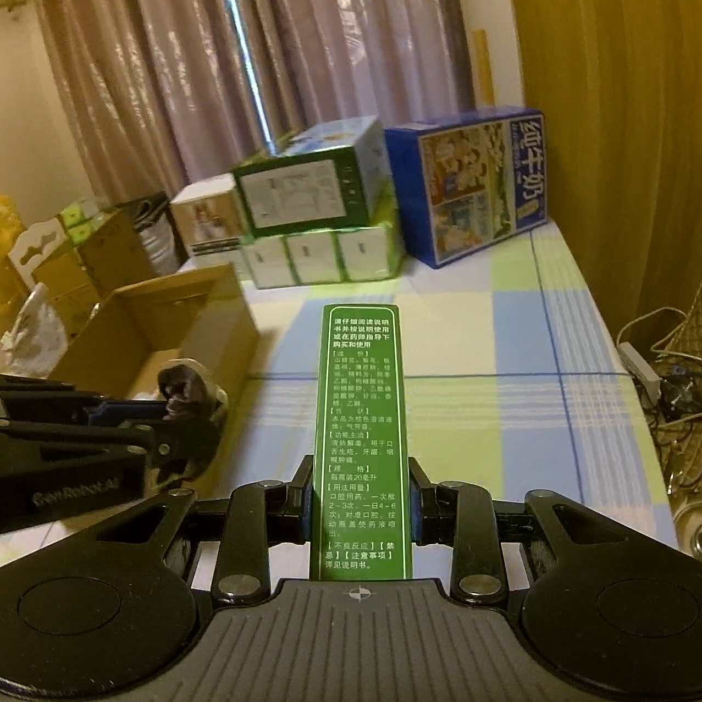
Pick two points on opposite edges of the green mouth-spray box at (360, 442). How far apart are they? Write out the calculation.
True size ≈ 2.7 cm
Opposite edges: (315, 442), (407, 442)
Size in the image = 407 − 315 = 92 px
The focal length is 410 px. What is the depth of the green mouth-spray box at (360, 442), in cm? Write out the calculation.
Depth = focal length × true size ÷ size in the image = 410 × 2.7 ÷ 92 = 12.0 cm
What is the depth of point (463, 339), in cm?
52.1
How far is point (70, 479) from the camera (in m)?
0.10
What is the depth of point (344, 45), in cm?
116.9
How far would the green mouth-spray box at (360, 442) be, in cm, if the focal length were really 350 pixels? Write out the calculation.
Depth = focal length × true size ÷ size in the image = 350 × 2.7 ÷ 92 = 10.3 cm
